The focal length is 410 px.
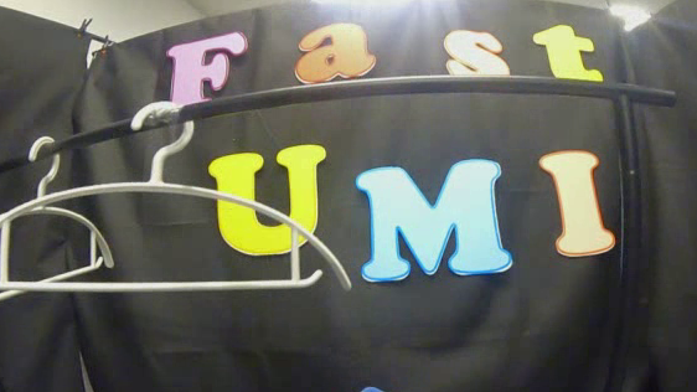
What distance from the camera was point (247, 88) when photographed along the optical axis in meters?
1.162

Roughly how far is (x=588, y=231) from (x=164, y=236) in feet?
3.748

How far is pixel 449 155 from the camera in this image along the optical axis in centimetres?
99.8

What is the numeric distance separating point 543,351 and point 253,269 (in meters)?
0.795

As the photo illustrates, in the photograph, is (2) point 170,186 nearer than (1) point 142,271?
Yes

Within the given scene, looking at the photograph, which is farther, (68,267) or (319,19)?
(319,19)

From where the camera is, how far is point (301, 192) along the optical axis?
3.468 feet

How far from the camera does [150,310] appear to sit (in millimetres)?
918

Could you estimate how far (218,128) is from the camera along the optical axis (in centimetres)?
114.7

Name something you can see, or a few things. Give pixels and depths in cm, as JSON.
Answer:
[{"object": "black rail", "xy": [371, 84], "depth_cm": 31.8}]

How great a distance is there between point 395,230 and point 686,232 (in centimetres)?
74.7

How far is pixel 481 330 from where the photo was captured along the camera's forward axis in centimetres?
85.9

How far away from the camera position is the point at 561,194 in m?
0.906

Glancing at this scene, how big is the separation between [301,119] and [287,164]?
6.10 inches

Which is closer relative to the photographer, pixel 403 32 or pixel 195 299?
pixel 195 299

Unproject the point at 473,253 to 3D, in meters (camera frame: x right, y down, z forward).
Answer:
(0.300, 0.151, 0.912)

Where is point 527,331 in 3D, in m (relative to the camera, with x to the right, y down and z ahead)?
(0.438, 0.362, 0.842)

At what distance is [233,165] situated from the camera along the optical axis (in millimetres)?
1109
